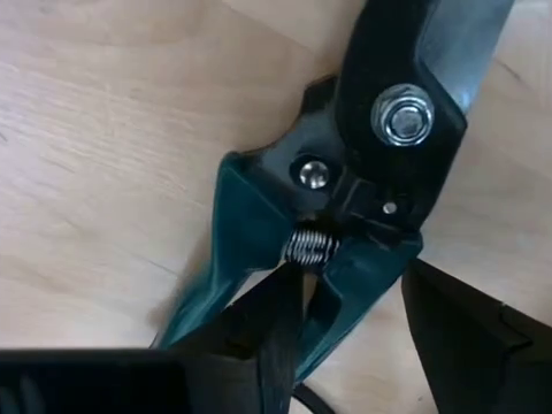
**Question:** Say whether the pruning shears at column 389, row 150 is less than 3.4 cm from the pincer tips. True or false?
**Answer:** False.

